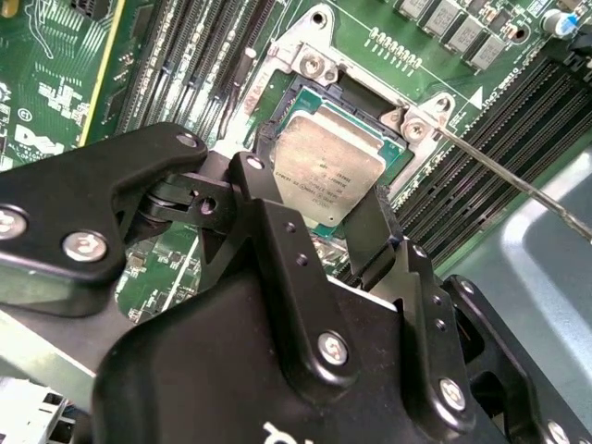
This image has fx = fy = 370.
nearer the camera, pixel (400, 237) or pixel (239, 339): pixel (239, 339)
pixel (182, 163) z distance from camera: 10 centimeters
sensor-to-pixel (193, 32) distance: 12 centimeters
